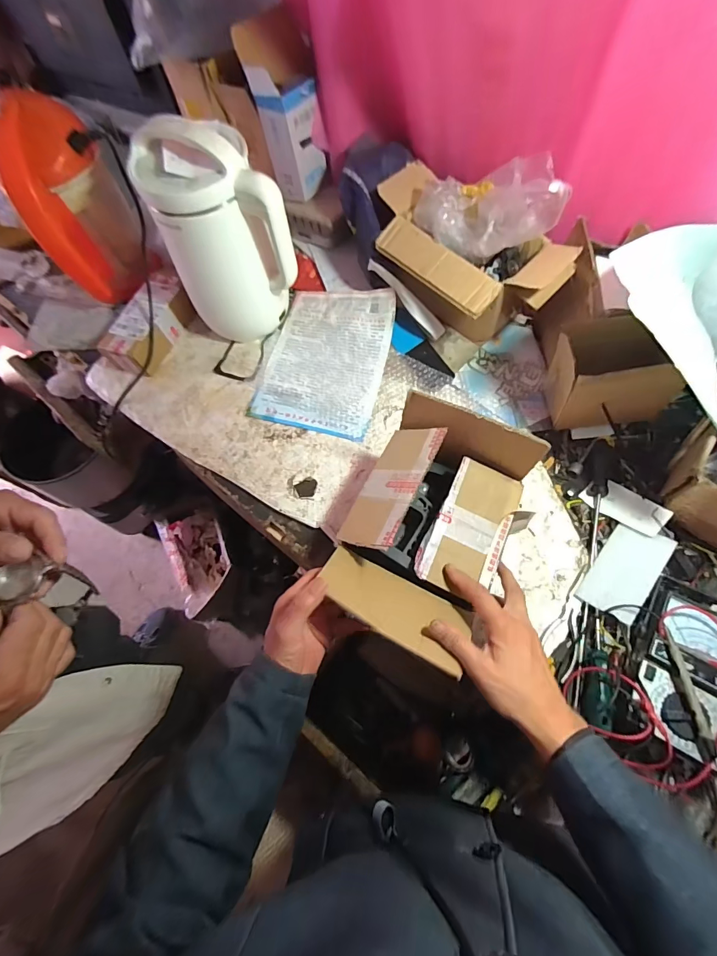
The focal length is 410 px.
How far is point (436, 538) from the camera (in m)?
0.43
